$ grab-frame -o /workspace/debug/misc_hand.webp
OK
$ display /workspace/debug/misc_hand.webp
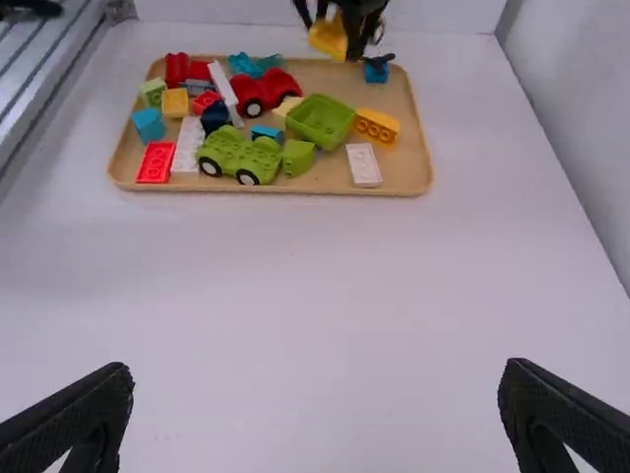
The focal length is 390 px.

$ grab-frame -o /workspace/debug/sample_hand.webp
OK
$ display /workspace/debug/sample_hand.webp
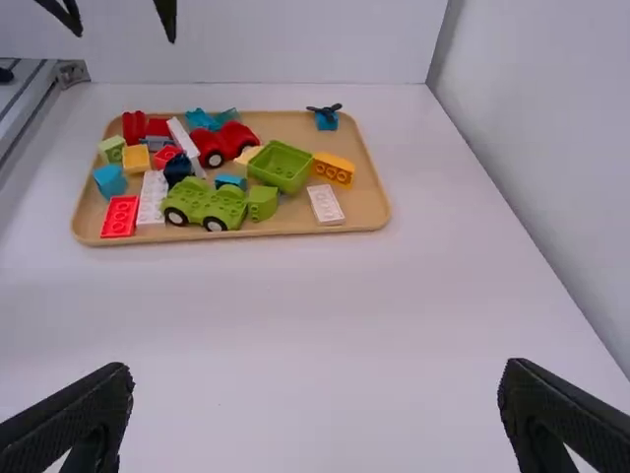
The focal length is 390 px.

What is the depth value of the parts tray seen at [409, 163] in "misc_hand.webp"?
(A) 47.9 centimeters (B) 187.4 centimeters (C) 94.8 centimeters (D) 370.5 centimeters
A
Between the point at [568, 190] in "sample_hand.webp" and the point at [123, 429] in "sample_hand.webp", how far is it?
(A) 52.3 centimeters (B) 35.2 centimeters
A
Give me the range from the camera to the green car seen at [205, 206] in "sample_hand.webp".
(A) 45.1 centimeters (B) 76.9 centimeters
A
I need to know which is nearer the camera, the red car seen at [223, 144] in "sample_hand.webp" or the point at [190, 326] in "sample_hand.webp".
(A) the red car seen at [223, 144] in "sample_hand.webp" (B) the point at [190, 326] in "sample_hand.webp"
B
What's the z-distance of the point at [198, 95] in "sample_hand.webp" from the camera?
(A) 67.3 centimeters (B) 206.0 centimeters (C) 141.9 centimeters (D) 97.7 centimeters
A
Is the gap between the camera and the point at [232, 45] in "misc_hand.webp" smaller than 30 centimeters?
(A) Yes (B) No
B
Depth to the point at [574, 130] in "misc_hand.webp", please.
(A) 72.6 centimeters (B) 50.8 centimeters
B
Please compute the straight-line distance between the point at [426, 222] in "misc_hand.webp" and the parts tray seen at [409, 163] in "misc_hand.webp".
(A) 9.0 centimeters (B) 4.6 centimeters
A
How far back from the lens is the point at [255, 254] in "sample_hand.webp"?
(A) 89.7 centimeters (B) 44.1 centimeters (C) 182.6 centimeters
B
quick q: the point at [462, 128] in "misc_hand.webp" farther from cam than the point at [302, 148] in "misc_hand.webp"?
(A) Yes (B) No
A
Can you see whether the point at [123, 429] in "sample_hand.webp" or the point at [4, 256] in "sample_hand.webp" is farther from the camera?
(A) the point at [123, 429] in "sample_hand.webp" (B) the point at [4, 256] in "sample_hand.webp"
B
